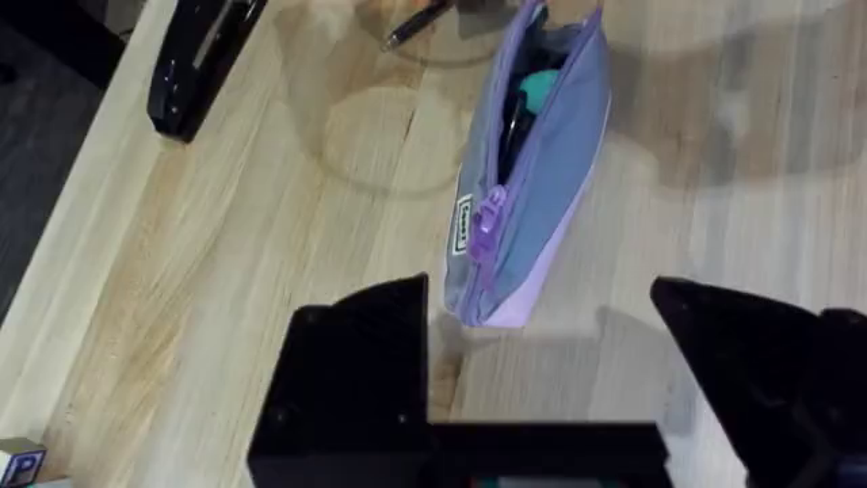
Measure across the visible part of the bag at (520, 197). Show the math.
Real size ≈ 21.9 cm
Edge pixels: (488, 325), (563, 27)
Size in the image = √((563 - 488)² + (325 - 27)²) = 307 px
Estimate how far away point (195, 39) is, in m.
0.435
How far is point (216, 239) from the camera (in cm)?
42.2
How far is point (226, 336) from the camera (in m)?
0.396
